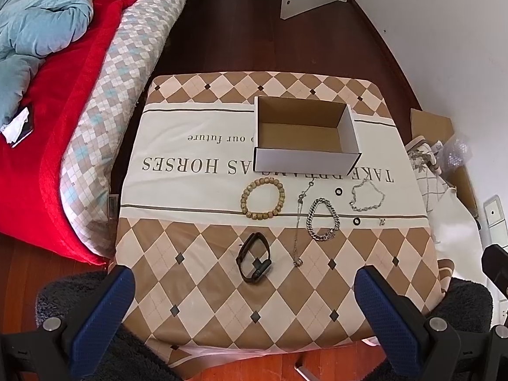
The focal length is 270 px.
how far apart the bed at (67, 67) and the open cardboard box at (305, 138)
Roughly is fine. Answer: Around 654 mm
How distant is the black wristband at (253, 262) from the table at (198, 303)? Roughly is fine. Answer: Around 106 mm
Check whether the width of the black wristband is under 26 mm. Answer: Nope
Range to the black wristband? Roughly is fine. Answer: Around 403 mm
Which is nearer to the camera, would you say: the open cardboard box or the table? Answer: The table
